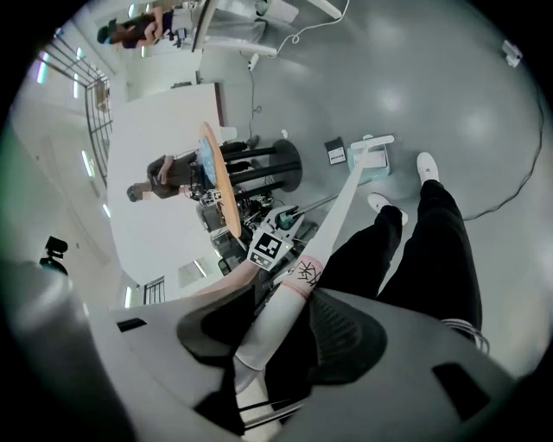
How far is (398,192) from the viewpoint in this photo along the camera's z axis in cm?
61.6

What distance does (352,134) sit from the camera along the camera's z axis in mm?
695

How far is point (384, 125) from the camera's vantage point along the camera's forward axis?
20.50 inches

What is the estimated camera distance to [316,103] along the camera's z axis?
770 millimetres

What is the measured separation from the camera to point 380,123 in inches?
21.02

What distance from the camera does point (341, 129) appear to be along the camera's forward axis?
0.730 meters

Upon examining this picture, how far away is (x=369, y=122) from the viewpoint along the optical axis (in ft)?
1.919

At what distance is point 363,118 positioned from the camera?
60.4 centimetres

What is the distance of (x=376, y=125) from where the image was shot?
0.563m
